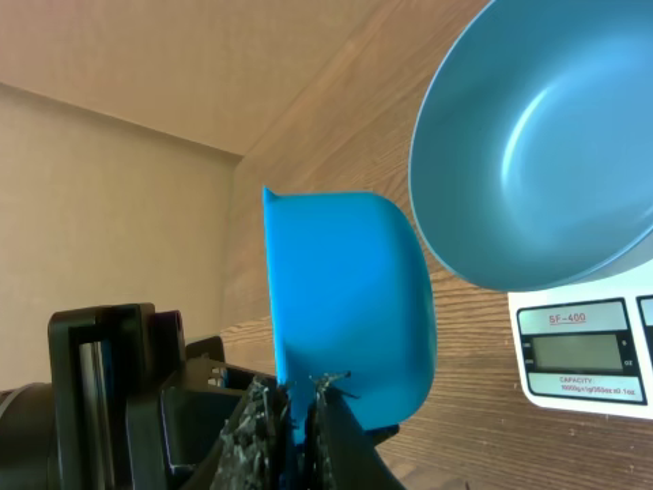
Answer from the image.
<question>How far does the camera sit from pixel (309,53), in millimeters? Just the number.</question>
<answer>632</answer>
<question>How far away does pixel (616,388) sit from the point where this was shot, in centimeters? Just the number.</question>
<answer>24.7</answer>
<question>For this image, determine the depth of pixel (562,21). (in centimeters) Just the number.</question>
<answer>25.0</answer>
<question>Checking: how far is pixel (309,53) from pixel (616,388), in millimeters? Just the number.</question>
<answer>554</answer>
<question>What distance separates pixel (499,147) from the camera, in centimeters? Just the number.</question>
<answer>30.2</answer>
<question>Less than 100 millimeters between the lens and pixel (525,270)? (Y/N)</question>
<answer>N</answer>
